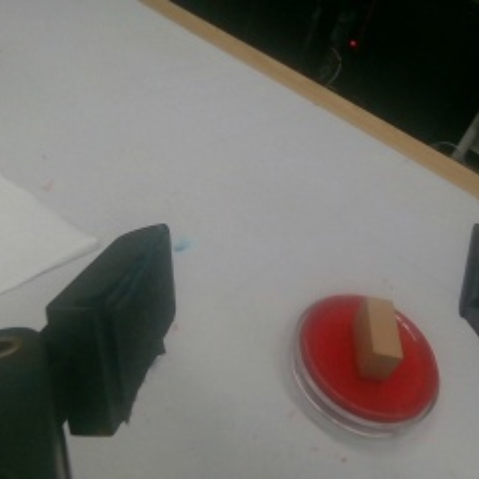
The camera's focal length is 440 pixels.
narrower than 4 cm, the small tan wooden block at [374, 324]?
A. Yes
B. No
A
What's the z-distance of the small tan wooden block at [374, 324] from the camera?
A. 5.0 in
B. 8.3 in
B
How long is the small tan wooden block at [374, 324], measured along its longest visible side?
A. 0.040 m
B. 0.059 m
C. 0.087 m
A
